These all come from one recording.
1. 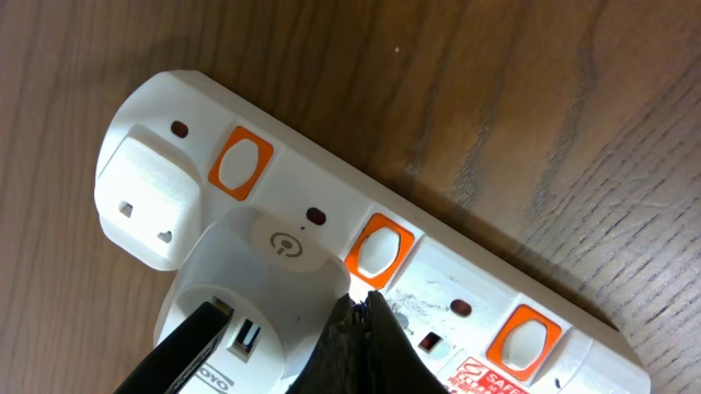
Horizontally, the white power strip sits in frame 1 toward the left.
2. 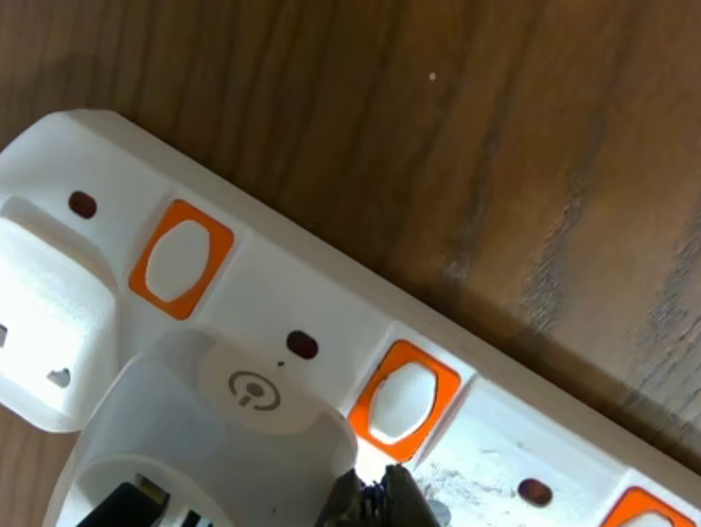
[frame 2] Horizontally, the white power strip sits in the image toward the left.
